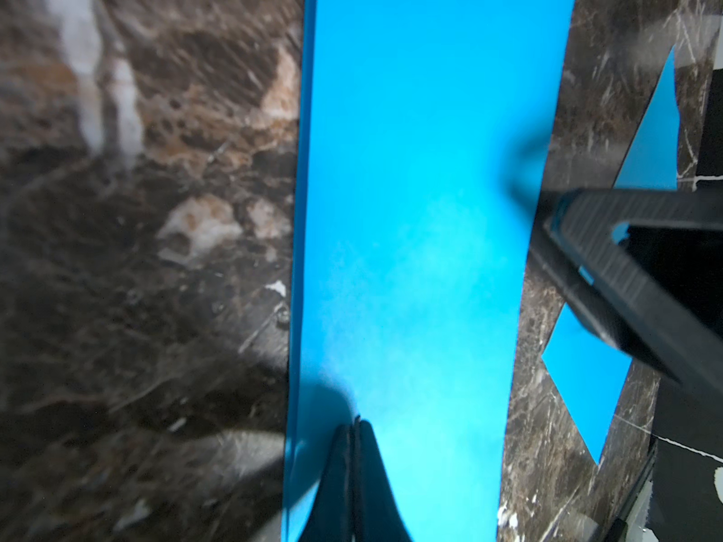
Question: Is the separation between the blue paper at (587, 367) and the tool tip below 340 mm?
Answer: Yes

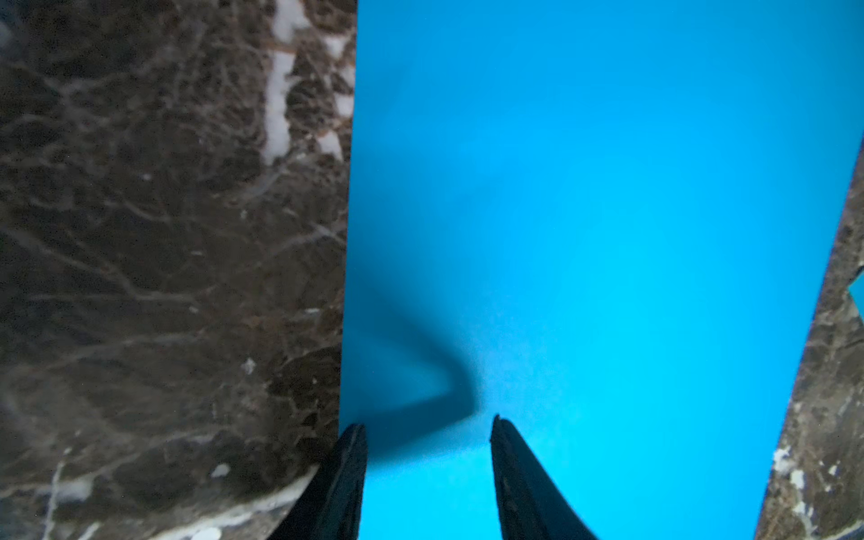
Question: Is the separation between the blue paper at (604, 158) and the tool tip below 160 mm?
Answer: Yes

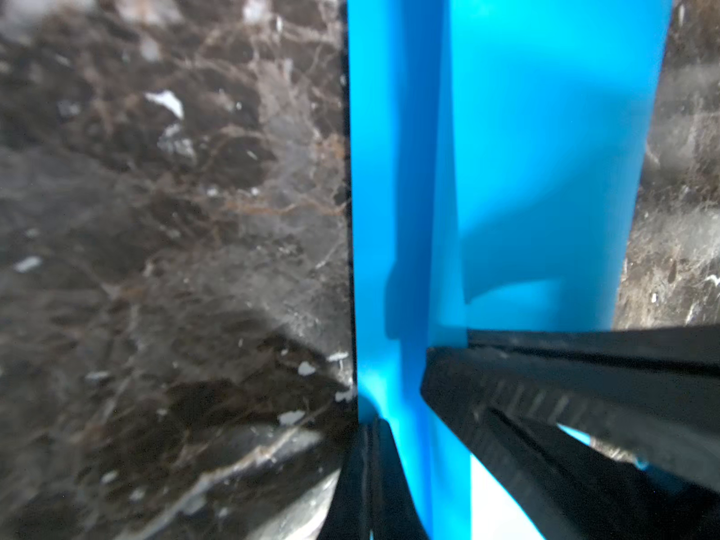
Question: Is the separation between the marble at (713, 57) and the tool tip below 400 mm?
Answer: Yes

